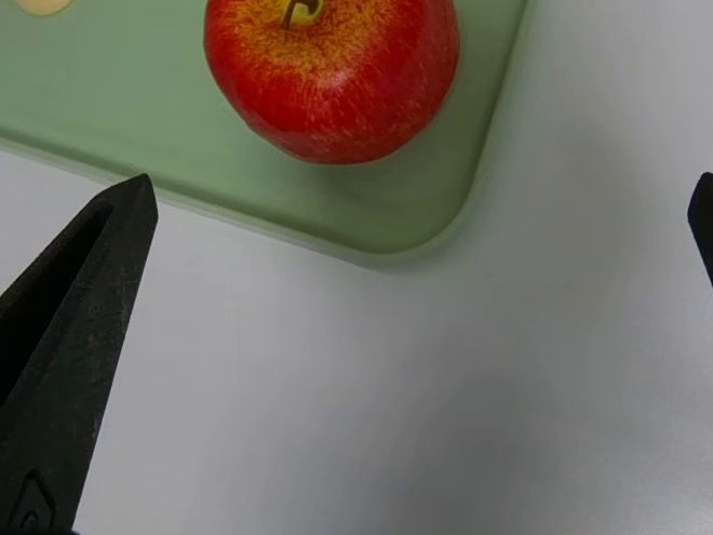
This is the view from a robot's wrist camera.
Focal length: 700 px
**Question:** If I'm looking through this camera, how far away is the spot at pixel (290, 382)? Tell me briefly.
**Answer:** Roughly 0.265 m from the viewpoint.

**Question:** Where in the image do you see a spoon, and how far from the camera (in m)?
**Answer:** The camera can't see the spoon from here.

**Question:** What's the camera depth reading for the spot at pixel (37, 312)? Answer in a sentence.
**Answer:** It's 0.090 m away.

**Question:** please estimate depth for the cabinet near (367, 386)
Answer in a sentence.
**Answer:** The camera can't see the cabinet from here.

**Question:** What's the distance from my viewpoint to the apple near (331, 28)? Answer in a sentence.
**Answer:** That's 0.191 m.

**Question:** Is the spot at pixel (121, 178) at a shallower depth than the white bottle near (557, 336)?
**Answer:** I can't answer that: there isn't a white bottle in the photo.

